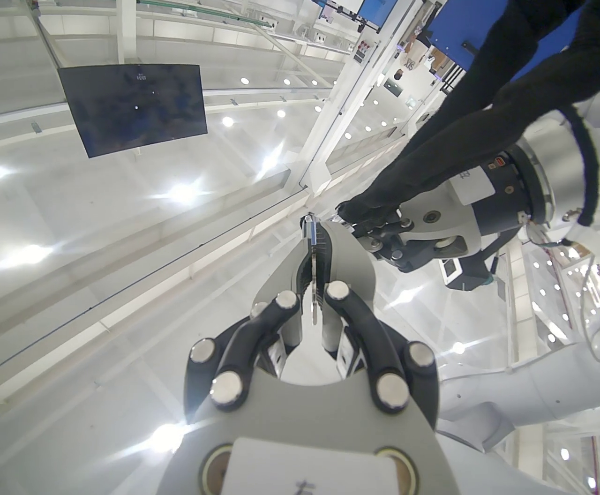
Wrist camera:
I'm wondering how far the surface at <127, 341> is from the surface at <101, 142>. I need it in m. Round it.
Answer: 2.9 m
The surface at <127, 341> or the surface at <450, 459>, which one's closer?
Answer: the surface at <450, 459>
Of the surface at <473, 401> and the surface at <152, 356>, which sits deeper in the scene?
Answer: the surface at <152, 356>
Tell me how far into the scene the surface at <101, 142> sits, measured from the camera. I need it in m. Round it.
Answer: 2.1 m
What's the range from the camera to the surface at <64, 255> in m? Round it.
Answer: 3.3 m
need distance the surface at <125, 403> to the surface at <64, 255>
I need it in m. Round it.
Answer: 2.5 m
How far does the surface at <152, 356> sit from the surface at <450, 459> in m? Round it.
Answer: 4.2 m
